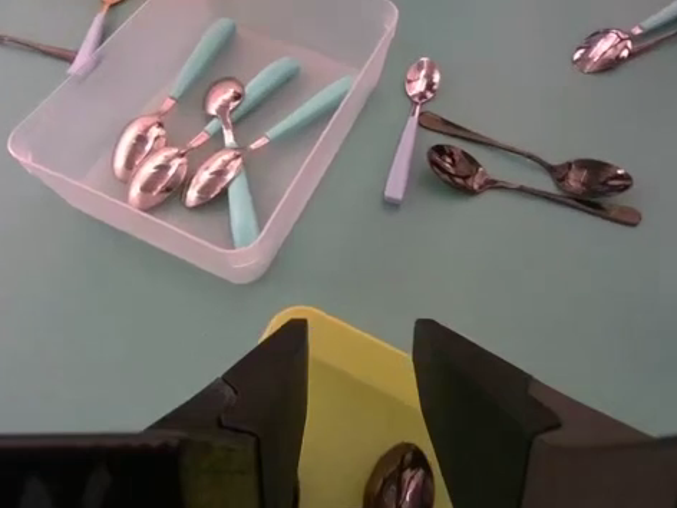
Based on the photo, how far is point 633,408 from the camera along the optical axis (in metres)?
0.304

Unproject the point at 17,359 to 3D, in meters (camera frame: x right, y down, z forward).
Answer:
(-0.210, 0.069, 0.292)

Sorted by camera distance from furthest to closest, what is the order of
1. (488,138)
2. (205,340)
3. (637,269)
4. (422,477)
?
(488,138) > (637,269) > (205,340) > (422,477)

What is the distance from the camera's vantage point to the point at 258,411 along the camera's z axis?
6.3cm

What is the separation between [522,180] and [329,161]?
0.516ft

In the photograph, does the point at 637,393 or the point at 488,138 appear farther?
the point at 488,138

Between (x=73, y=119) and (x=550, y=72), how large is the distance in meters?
0.412

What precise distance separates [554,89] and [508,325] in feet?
0.784

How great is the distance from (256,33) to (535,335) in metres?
0.365

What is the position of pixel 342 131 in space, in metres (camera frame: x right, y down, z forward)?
(0.002, -0.098, 0.371)

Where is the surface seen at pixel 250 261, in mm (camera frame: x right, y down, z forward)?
(-54, 5, 281)

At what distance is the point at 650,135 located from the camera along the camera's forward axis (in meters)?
0.411

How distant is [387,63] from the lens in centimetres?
43.5

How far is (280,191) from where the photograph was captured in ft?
1.193

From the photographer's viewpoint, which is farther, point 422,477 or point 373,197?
point 373,197

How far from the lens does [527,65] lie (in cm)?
44.3

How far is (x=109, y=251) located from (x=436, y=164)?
9.97 inches

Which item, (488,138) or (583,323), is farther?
(488,138)

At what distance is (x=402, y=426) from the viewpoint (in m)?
0.288

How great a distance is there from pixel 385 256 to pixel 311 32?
0.227 metres

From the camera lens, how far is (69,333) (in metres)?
0.302

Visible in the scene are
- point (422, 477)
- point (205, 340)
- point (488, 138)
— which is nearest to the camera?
point (422, 477)

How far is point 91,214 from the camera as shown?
332 millimetres
